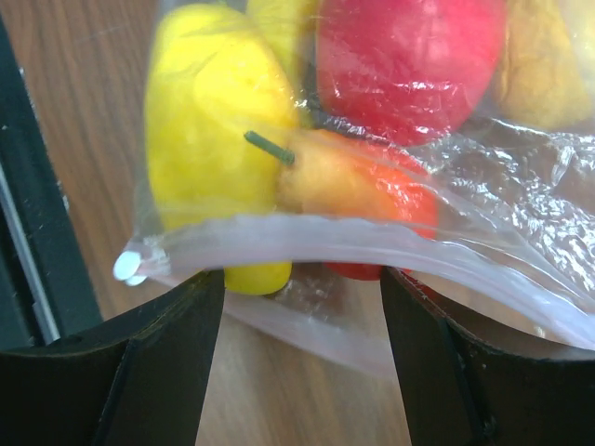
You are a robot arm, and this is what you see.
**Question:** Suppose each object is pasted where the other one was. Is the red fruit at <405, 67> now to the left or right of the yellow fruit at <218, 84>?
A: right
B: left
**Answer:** B

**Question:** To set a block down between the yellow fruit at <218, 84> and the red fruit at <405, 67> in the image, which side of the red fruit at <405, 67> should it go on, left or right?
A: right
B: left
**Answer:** B

